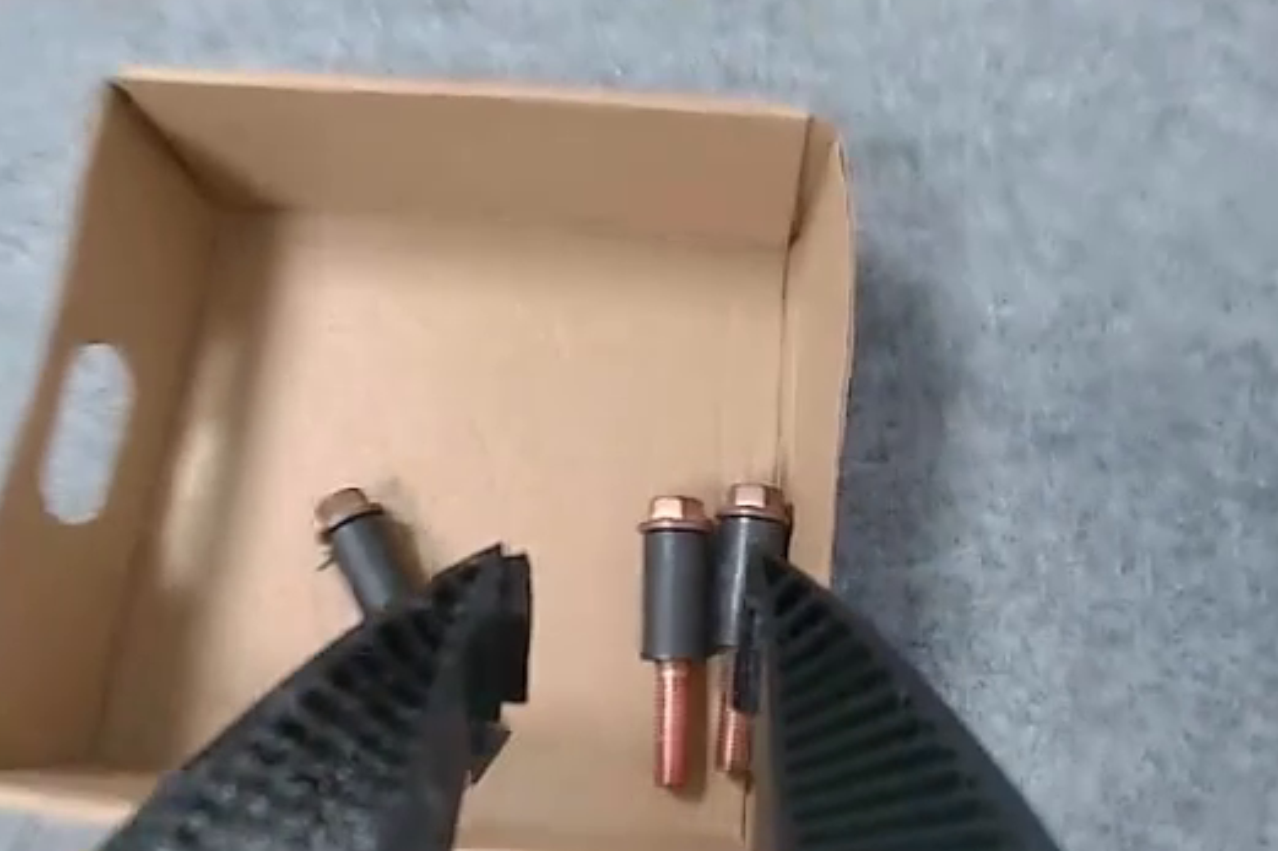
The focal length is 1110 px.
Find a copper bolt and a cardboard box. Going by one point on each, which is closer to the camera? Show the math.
Copper bolt: at (673, 675), depth ≈ 28.3 cm
Cardboard box: at (516, 312), depth ≈ 31.8 cm
Comparison: 28.3 < 31.8
Closer: copper bolt
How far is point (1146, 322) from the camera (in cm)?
30.6
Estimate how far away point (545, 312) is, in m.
0.317
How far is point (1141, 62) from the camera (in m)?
0.326
